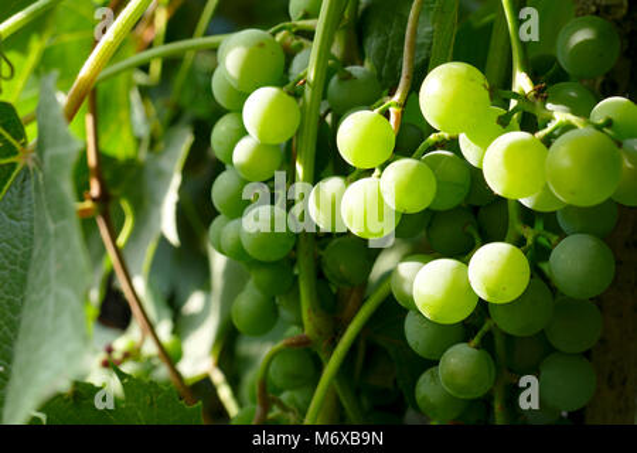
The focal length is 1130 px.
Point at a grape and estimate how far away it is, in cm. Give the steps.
Pixel: (583, 167)
Opposite edges: (575, 204), (592, 129)
Span in pixels = sqrt((592 - 575)^2 + (204 - 129)^2) = 77 px
Actual span ≈ 1.5 cm
Distance from the camera = focal length * actual span / span in pixels = 1130 * 1.5 / 77 = 22.0 cm
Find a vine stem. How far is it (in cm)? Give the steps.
Pixel: (346, 348)
Opposite edges: (305, 422), (385, 278)
Span in pixels = sqrt((385 - 305)^2 + (422 - 278)^2) = 165 px
Actual span ≈ 4.2 cm
Distance from the camera = focal length * actual span / span in pixels = 1130 * 4.2 / 165 = 28.8 cm
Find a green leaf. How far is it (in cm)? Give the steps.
Pixel: (123, 409)
Opposite edges: (40, 409), (200, 405)
Span in pixels = sqrt((200 - 40)^2 + (409 - 405)^2) = 160 px
Actual span ≈ 4.2 cm
Distance from the camera = focal length * actual span / span in pixels = 1130 * 4.2 / 160 = 29.7 cm
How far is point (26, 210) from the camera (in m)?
0.268
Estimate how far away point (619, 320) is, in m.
0.304
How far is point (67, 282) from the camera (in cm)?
22.7
